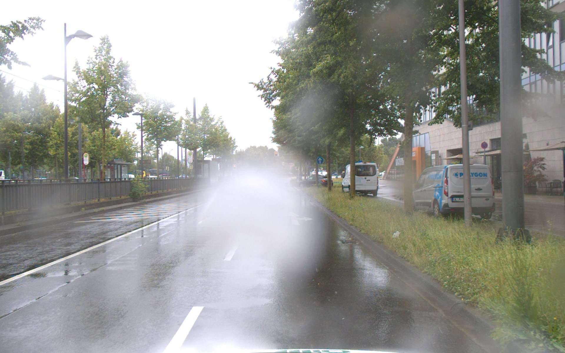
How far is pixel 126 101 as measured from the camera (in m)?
23.2

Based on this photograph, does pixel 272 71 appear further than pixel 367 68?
Yes

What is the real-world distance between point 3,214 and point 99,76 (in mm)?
9690

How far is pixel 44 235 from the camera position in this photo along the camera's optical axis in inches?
611

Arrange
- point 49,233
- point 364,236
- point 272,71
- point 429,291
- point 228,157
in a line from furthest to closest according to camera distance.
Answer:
point 228,157
point 272,71
point 49,233
point 364,236
point 429,291

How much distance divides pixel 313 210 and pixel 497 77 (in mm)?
26097

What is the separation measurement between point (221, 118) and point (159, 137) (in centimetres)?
3091

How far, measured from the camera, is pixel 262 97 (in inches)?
880

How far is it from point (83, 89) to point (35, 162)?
150ft

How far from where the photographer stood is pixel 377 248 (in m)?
9.93

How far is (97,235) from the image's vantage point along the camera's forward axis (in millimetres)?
20148

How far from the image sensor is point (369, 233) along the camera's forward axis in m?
11.6

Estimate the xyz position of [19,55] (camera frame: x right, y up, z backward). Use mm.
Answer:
(-7287, 3069, -12961)

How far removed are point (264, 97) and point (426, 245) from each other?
15488mm

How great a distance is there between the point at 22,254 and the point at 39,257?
2.26 ft

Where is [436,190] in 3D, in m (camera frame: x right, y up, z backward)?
(5.03, -0.54, -16.04)

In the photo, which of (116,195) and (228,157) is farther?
(228,157)

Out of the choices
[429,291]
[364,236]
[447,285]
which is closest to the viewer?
[447,285]

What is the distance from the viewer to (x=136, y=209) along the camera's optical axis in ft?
69.8

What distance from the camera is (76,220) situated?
16193mm

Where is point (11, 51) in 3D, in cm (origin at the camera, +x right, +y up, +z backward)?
(-754, 320, -1300)

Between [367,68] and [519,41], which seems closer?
[519,41]

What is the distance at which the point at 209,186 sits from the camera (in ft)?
175
